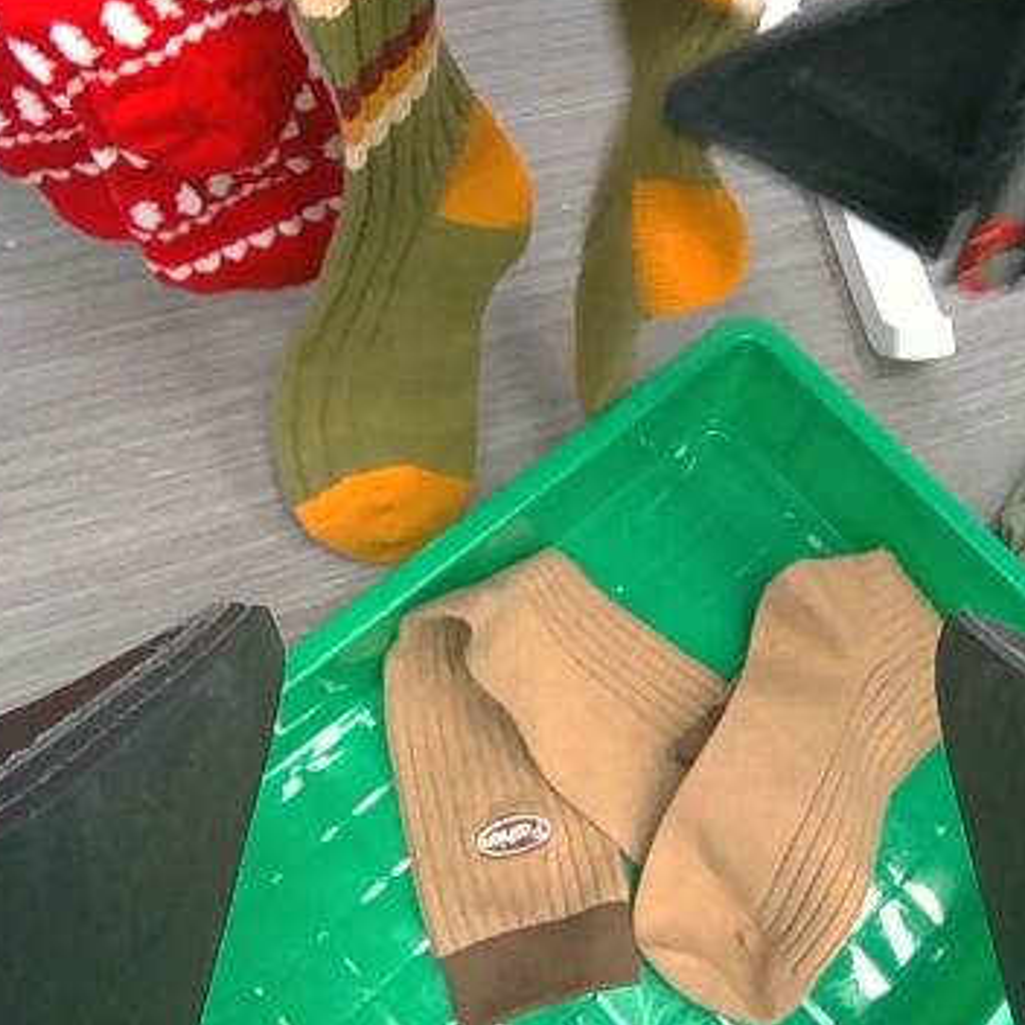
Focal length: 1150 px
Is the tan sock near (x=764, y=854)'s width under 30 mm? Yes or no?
No
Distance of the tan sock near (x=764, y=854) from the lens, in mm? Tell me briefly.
It's 401 mm away.
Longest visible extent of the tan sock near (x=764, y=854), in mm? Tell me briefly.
Roughly 177 mm at its longest.
